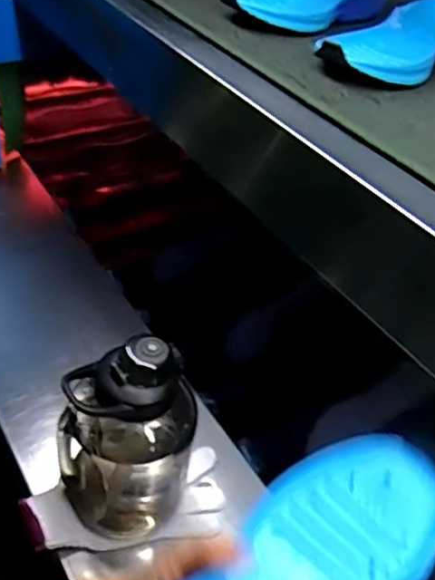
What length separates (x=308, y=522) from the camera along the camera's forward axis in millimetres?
383

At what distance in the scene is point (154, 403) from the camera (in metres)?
0.544

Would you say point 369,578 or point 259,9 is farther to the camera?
point 259,9

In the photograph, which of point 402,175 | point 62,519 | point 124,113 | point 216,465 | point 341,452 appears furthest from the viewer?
point 124,113

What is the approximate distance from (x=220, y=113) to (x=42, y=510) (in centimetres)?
115.6

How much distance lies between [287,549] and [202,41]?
469mm

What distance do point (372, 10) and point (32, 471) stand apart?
0.660 metres

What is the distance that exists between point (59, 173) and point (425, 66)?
0.747m

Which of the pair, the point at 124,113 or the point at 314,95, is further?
the point at 124,113

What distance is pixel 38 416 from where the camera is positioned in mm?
711

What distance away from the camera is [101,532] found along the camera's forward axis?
0.614m

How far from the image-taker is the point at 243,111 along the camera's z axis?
1.594m

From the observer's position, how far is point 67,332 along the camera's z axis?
87.7 cm

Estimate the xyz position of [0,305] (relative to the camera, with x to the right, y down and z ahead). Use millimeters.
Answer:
(-303, 22, 849)

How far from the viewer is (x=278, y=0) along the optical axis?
2.292 feet

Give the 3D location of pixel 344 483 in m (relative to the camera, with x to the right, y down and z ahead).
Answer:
(0.078, 0.119, 0.393)

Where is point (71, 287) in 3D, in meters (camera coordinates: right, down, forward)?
(-0.223, -0.004, 0.933)

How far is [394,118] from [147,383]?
0.313m

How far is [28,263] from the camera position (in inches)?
36.47

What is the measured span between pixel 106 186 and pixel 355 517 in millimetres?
887

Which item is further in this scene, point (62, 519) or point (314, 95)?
point (62, 519)

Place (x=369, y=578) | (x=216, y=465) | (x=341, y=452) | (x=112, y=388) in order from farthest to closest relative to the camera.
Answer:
(x=216, y=465)
(x=112, y=388)
(x=341, y=452)
(x=369, y=578)

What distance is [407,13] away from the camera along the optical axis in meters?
0.682
